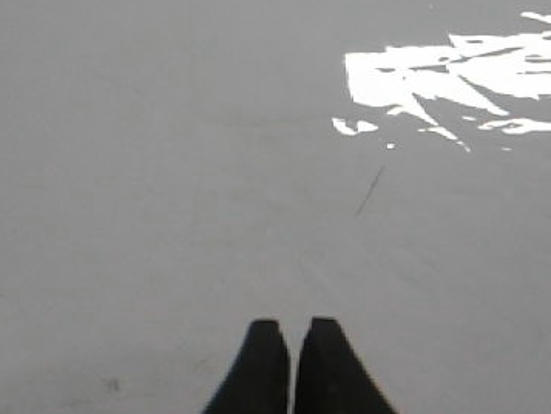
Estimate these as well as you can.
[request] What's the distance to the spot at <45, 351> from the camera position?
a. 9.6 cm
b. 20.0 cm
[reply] b. 20.0 cm
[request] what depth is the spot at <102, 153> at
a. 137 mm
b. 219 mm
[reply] b. 219 mm
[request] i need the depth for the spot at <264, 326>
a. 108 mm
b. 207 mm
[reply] a. 108 mm
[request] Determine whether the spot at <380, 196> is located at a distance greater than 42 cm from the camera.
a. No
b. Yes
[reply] a. No
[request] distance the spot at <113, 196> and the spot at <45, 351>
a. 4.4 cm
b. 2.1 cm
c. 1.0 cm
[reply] a. 4.4 cm
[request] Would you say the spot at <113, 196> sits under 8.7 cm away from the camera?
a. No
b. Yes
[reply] a. No
